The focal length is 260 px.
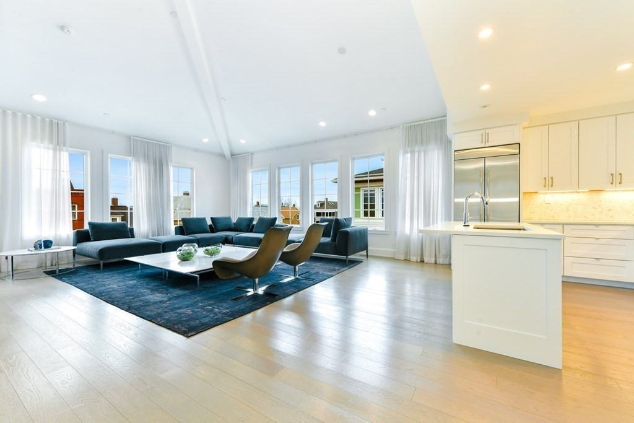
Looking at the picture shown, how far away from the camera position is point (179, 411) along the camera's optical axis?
133 cm

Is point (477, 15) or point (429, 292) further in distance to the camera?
point (429, 292)

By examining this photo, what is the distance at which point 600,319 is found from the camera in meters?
2.47

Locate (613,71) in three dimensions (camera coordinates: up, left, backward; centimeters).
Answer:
(149, -316, -277)

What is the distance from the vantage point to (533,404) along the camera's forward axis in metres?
1.38

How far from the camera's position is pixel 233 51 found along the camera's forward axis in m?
3.82

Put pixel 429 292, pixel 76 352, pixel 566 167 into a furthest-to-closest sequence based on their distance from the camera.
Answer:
pixel 566 167 → pixel 429 292 → pixel 76 352

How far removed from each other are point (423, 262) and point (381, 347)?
3.62 metres

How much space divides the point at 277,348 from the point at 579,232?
4.42 m

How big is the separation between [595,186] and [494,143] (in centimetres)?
145

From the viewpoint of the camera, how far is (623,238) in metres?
3.42

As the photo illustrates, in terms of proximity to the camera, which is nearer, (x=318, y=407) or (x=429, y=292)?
(x=318, y=407)

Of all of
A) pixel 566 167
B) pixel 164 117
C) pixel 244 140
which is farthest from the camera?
pixel 244 140

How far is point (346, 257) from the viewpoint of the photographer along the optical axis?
197 inches

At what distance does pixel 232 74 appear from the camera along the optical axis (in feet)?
14.2

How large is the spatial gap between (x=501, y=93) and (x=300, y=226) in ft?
16.6

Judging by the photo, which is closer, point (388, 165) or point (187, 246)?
point (187, 246)

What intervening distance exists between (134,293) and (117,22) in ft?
10.7

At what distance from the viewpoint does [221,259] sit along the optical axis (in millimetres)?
2988

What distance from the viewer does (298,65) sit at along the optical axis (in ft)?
12.9

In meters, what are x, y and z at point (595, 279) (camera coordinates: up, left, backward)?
(-0.94, -3.87, -3.61)

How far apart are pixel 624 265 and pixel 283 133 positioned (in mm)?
6289

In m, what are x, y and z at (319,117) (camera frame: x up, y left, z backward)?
(1.95, -0.05, -5.43)
